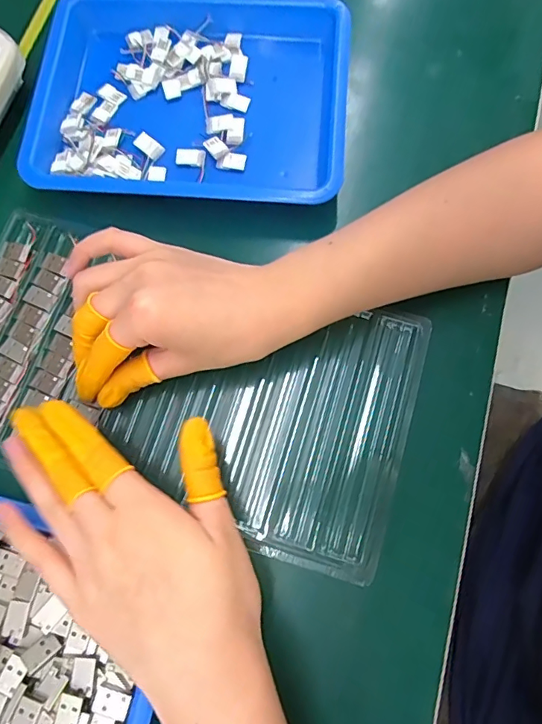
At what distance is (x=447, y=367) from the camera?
30.2 cm

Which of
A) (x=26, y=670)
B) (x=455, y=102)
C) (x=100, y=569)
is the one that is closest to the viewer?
(x=100, y=569)

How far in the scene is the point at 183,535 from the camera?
8.81 inches

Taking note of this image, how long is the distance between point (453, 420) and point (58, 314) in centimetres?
25.9

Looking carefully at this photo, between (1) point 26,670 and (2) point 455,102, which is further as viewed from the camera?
(2) point 455,102

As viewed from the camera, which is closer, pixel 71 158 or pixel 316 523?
pixel 316 523

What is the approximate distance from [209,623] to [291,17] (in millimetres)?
400

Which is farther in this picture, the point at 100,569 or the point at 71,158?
the point at 71,158

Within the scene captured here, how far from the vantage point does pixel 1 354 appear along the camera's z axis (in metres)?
0.303

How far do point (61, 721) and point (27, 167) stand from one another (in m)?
0.322

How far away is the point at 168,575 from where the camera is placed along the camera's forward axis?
214 millimetres

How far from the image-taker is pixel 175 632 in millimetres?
207

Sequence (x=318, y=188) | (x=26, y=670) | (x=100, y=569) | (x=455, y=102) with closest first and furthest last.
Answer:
(x=100, y=569), (x=26, y=670), (x=318, y=188), (x=455, y=102)

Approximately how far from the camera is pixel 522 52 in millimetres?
365

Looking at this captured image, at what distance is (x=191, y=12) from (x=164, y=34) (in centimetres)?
2.6

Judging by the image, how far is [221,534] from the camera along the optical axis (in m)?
0.230

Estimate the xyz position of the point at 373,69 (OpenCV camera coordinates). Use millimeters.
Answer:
(77, -219, 361)

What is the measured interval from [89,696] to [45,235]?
0.904 feet

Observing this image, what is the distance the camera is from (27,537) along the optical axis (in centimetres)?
23.9

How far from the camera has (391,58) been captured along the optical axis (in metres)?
0.361

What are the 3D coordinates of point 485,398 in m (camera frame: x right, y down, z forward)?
(0.132, 0.023, 0.292)

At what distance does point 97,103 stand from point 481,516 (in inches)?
18.49

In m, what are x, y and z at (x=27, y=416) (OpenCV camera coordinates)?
(-0.131, 0.030, 0.257)
